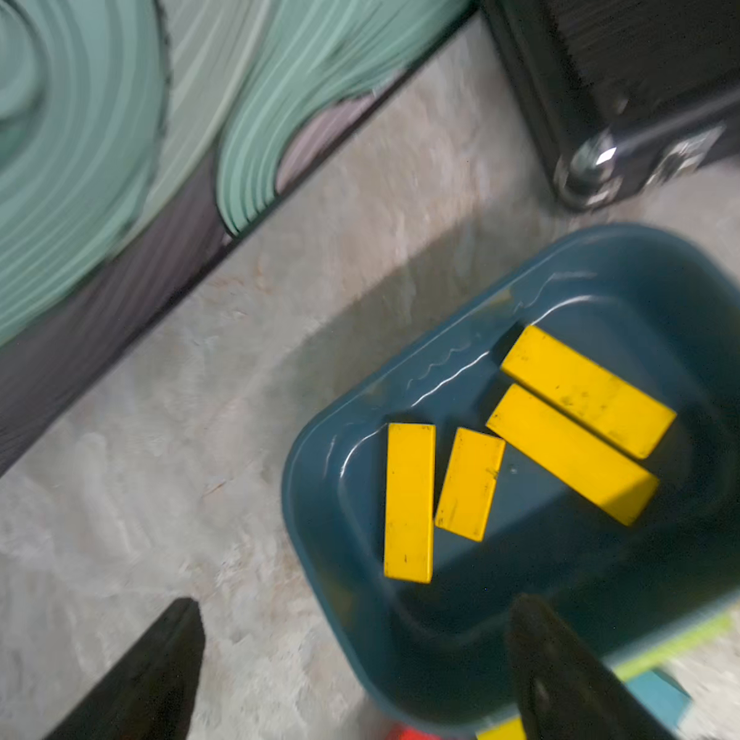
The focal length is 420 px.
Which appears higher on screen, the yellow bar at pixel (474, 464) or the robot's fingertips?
The yellow bar at pixel (474, 464)

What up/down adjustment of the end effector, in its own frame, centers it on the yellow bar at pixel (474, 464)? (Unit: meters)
Down 0.069 meters

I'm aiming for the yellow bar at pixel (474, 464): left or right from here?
Right

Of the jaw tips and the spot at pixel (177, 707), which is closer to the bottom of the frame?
The spot at pixel (177, 707)

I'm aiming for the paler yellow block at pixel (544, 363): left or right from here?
Right

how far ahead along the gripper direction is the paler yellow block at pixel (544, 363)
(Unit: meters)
0.156 meters

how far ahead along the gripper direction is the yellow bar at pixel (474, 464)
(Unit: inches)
5.4 inches

